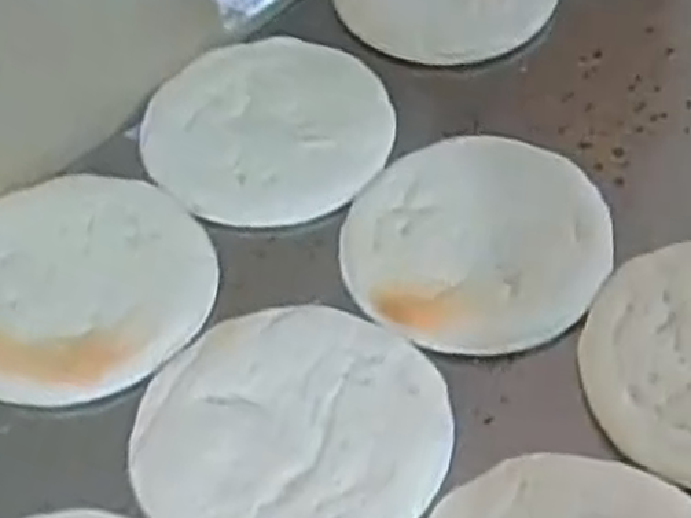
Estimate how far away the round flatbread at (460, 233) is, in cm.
80.5
